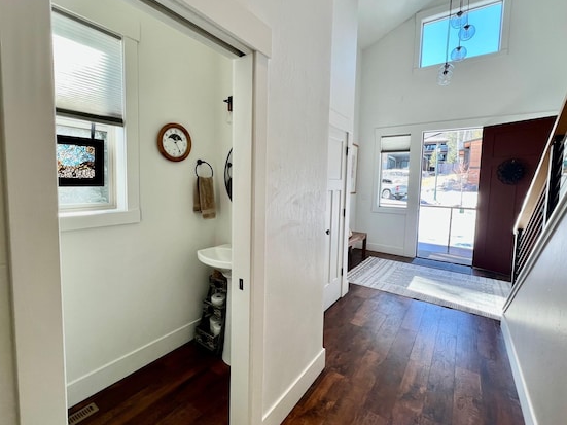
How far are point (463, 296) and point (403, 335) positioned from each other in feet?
4.64

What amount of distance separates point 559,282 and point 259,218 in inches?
67.0

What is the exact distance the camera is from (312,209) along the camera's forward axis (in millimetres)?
1810

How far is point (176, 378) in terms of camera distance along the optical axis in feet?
6.26

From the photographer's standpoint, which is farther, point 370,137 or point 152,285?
point 370,137

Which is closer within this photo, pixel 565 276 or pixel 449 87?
pixel 565 276

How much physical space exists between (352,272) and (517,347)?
2.16 meters

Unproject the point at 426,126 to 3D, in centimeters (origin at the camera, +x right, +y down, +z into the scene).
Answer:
(250, -154, 478)

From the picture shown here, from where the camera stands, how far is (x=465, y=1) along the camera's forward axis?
14.5ft

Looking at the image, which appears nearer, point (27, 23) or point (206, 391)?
point (27, 23)

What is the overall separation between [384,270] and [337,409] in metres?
2.94

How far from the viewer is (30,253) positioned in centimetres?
55

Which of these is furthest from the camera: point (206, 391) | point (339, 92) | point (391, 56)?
point (391, 56)

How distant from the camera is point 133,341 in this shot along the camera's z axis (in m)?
1.91

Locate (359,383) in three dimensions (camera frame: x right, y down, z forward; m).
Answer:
(0.54, 1.22, 2.00)

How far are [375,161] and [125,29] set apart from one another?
4624 mm

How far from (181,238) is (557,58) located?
5.41 metres

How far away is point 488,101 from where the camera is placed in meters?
4.31

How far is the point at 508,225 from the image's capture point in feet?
13.8

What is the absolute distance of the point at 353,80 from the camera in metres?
3.24

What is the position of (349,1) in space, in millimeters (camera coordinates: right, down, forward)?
(725, -2362, 2932)

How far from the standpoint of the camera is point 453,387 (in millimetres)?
1999

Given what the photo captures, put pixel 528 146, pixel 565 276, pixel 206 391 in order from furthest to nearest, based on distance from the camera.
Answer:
pixel 528 146 → pixel 206 391 → pixel 565 276
